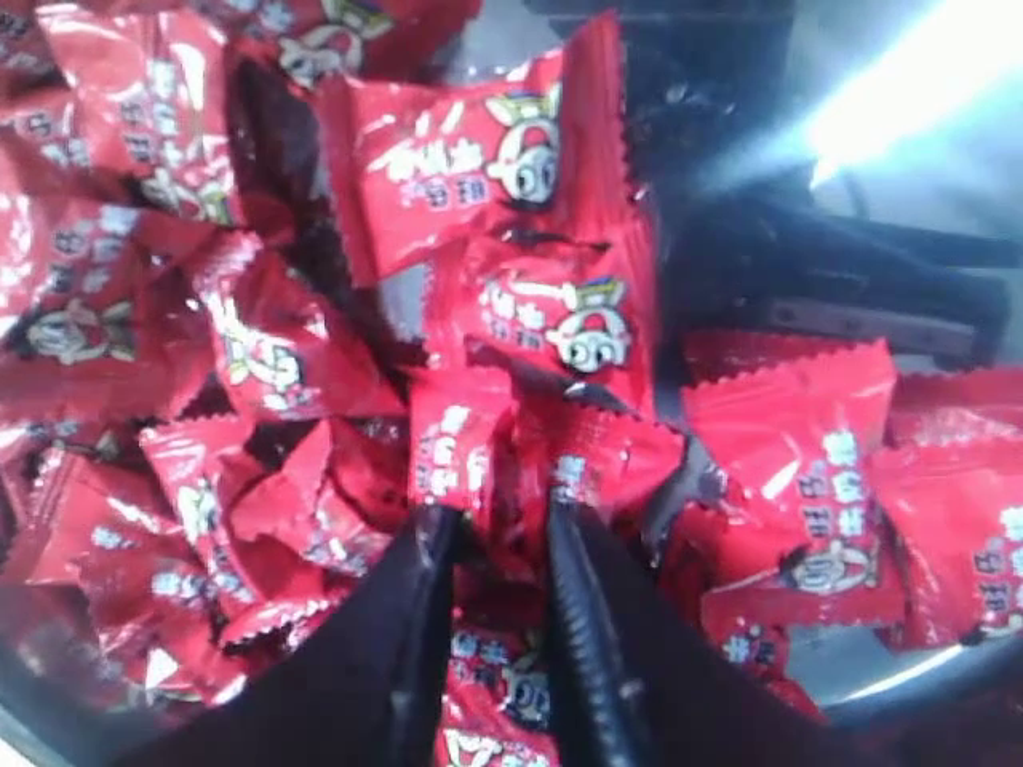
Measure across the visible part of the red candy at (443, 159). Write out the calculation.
Actual span ≈ 4.0 cm
Opposite edges: (332, 185), (619, 119)
Span in pixels = √((619 - 332)² + (185 - 119)²) = 294 px
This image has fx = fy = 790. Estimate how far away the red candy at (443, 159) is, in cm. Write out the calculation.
Distance = focal length × actual span / span in pixels = 790 × 4.0 / 294 = 10.7 cm
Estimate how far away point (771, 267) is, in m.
0.12
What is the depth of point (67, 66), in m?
0.11
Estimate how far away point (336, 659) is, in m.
0.07
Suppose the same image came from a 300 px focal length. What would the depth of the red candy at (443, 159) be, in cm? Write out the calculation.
Distance = focal length × actual span / span in pixels = 300 × 4.0 / 294 = 4.1 cm
